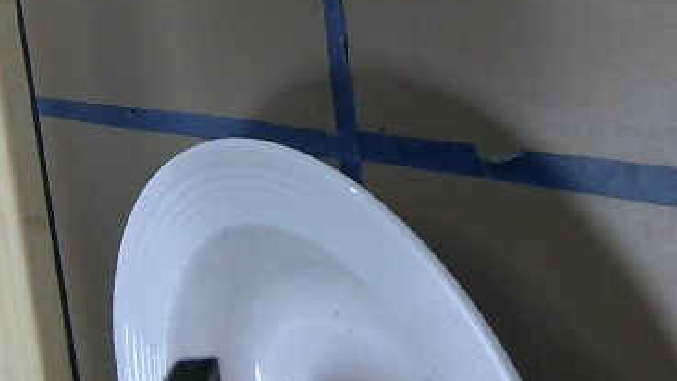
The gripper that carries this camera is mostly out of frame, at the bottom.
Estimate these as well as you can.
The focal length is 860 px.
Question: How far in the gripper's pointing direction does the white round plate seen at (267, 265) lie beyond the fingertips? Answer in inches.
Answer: 5.1 in

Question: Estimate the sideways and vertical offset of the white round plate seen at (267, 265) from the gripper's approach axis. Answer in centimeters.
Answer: 6.3 cm to the left / 2.5 cm down

